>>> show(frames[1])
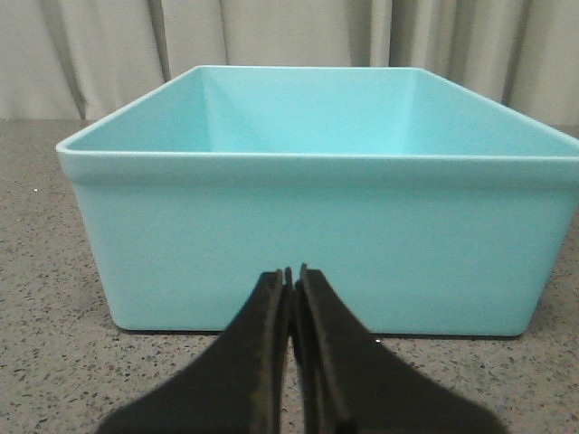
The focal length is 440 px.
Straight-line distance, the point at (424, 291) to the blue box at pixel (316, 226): 0.066 m.
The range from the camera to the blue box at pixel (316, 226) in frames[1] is 0.202 m.
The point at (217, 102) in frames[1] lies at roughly 0.487 m from the camera.
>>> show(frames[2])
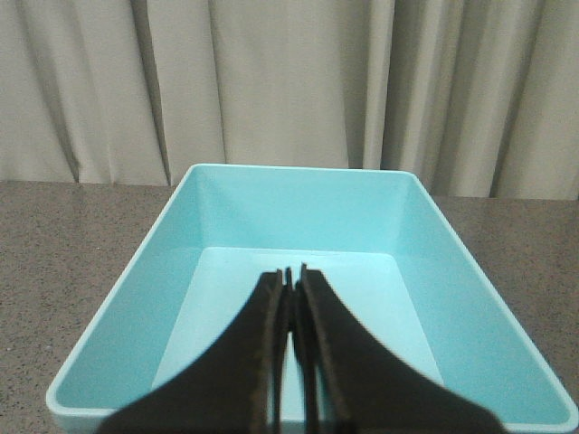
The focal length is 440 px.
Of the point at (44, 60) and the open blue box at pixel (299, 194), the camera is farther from the point at (44, 60).
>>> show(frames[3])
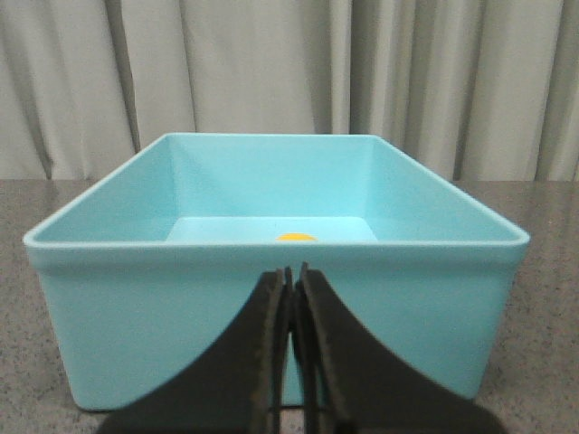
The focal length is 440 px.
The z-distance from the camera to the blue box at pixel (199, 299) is 0.211 m.
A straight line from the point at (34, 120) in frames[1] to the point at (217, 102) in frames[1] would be 0.363 m long.
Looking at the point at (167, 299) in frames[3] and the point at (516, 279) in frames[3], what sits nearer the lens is the point at (167, 299) in frames[3].
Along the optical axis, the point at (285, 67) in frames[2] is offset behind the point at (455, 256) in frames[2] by 0.280 m.
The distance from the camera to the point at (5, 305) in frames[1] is 0.258 m.
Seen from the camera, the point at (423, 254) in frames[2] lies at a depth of 0.415 m.
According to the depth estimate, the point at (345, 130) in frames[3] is 0.692 m from the camera.
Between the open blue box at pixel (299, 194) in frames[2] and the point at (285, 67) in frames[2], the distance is 0.223 m.
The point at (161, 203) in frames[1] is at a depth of 0.198 m.
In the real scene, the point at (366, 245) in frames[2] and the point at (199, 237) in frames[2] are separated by 0.189 m, point to point.
